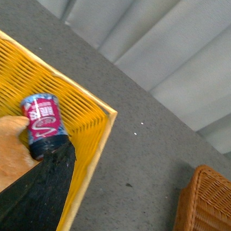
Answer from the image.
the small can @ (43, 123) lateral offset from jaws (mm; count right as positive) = -132
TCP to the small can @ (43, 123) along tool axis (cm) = 14
